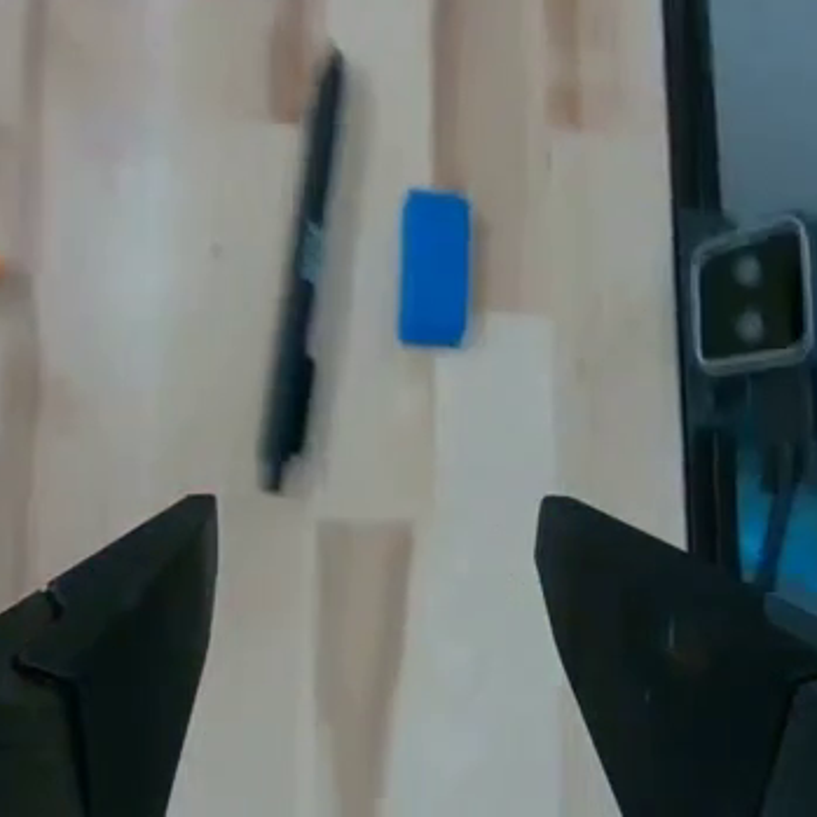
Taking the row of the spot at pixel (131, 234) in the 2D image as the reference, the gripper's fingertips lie below it.
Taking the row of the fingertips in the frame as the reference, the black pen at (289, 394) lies above it.
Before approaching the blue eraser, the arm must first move 2.7 cm right and 2.9 cm up.
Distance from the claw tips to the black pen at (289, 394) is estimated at 12.7 cm.
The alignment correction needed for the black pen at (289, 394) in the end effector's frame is 2.1 cm left and 2.2 cm down.
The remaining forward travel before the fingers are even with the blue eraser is 16.3 cm.
